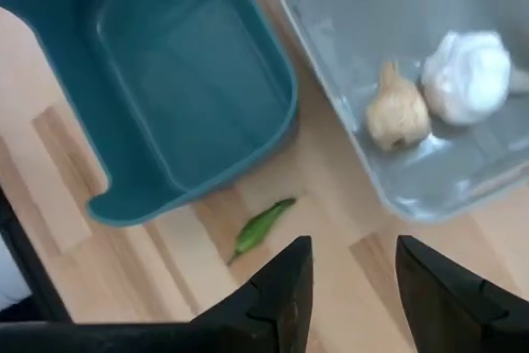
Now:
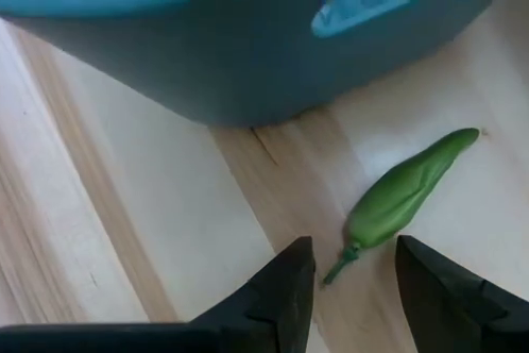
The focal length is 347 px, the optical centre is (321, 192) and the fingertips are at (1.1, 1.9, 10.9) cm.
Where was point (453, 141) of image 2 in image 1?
[279, 205]
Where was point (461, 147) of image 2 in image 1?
[285, 207]
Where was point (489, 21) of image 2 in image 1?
[310, 133]
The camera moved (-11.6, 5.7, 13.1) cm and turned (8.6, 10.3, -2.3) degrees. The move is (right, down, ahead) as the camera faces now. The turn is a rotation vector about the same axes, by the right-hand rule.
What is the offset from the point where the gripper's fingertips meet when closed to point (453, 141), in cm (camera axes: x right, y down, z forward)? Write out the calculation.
Same point in image 1: (279, 205)
Lens distortion: small
With the camera's turn undone = (279, 205) rotated by (-8.6, -10.3, 2.3) degrees = (211, 256)
Parallax in x = 211 - 453 = -242 px
Pixels from centre = 211 - 321 = -110 px
Depth = (focal length * move right - pixels from centre * move ahead) / parallax = (347 * (-11.6) - (-110) * 13.1) / (-242) = (-4025.2 - (-1441)) / (-242) = -2584.2 / (-242) = 10.7 cm
Right of the camera = (x - centre x) * depth / focal length = (453 - 321) * 10.7 / 347 = 4.1 cm
Down from the camera = (y - centre y) * depth / focal length = (141 - 192) * 10.7 / 347 = -1.6 cm
Offset = (right, down, depth) - fingertips = (4.1, -1.6, 10.7) - (1.1, 1.9, 10.9) = (3.0, -3.5, -0.2) cm
Between the fingers? no
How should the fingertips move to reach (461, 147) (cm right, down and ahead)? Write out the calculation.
Same point in image 1: (285, 207)
Lens distortion: small
With the camera's turn undone = (285, 207) rotated by (-8.6, -10.3, 2.3) degrees = (217, 259)
Parallax in x = 217 - 461 = -244 px
Pixels from centre = 217 - 321 = -104 px
Depth = (focal length * move right - pixels from centre * move ahead) / parallax = (347 * (-11.6) - (-104) * 13.1) / (-244) = (-4025.2 - (-1362.4)) / (-244) = -2662.8 / (-244) = 10.9 cm
Right of the camera = (x - centre x) * depth / focal length = (461 - 321) * 10.9 / 347 = 4.4 cm
Down from the camera = (y - centre y) * depth / focal length = (147 - 192) * 10.9 / 347 = -1.4 cm
Offset = (right, down, depth) - fingertips = (4.4, -1.4, 10.9) - (1.1, 1.9, 10.9) = (3.3, -3.3, 0.0) cm
Between the fingers? no
